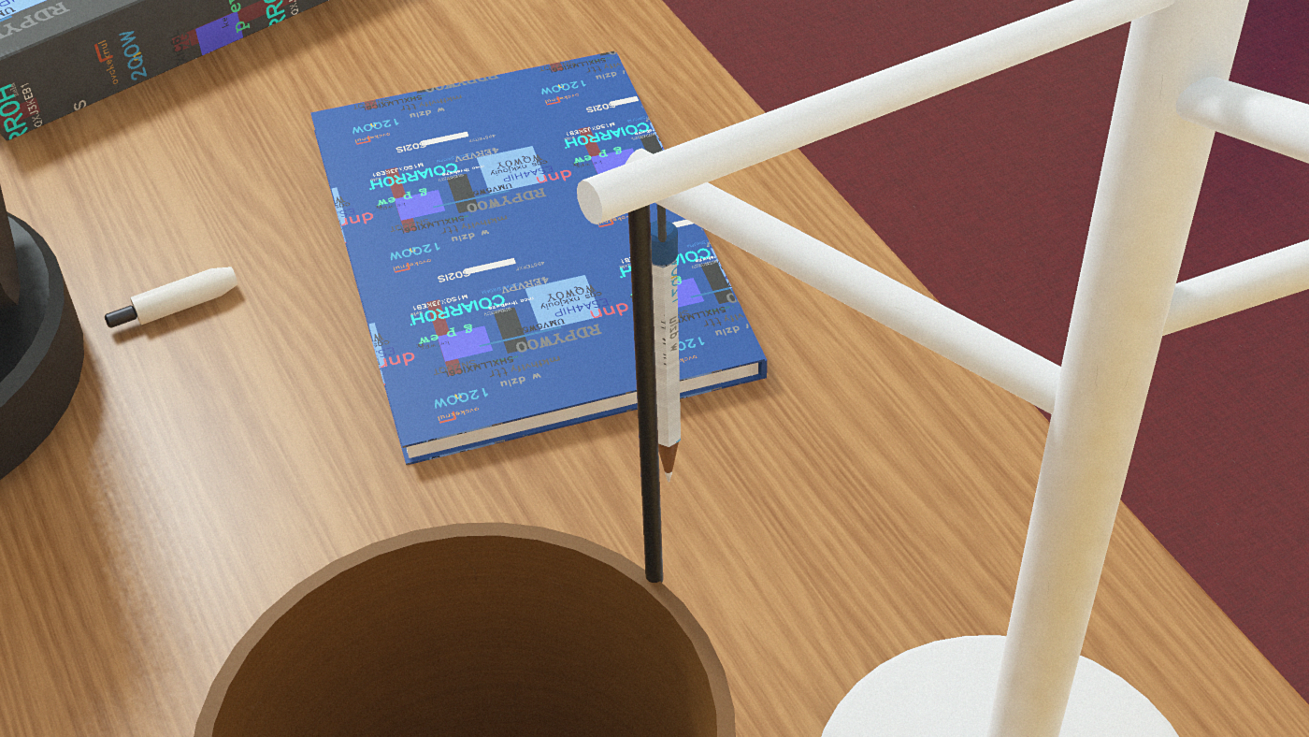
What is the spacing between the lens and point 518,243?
658 millimetres

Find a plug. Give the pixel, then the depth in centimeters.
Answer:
(175,296), 64.5 centimeters

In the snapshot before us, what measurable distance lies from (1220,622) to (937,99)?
1.749m

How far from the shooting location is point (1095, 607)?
0.551 metres

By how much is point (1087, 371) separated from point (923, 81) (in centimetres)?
11.3

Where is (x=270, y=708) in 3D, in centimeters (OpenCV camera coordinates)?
(-6.7, 6.0, 31.1)

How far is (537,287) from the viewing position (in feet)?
2.106

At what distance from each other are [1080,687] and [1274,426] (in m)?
1.429

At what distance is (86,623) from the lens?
0.556 meters

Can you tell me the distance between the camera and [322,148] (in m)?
0.700

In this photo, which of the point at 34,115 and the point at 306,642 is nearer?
the point at 306,642

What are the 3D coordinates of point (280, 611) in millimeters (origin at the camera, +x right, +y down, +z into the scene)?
(-65, 42, 307)

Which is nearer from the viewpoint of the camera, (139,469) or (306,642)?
(306,642)

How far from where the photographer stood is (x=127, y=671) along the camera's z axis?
544 millimetres

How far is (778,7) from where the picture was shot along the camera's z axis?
2381 millimetres

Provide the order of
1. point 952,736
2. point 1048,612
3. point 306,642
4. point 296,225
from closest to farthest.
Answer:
point 306,642 < point 1048,612 < point 952,736 < point 296,225

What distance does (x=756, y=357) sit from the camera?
0.615 meters

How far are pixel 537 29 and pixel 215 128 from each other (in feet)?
0.472
